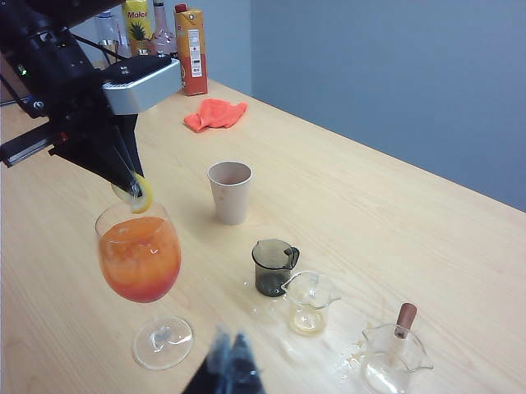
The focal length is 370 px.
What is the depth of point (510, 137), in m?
1.443
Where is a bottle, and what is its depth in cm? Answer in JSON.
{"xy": [136, 25], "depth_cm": 111.5}
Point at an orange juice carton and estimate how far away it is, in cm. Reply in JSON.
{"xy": [191, 49], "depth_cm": 107.4}
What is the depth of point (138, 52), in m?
1.157
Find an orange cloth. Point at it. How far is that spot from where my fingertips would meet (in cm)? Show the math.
Where the fingertips would meet: at (232, 341), depth ≈ 9.6 cm
Orange cloth: at (216, 114), depth ≈ 98.7 cm
Forward = object depth - fingertip depth = 98.7 - 9.6 = 89.1 cm
Right of the fingertips ≈ -12.6 cm
Down from the fingertips ≈ -25.2 cm
Straight-line distance = √(forward² + right² + down²) = √(89.1² + (-12.6)² + (-25.2)²) = 93.4 cm
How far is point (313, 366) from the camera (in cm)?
45.1
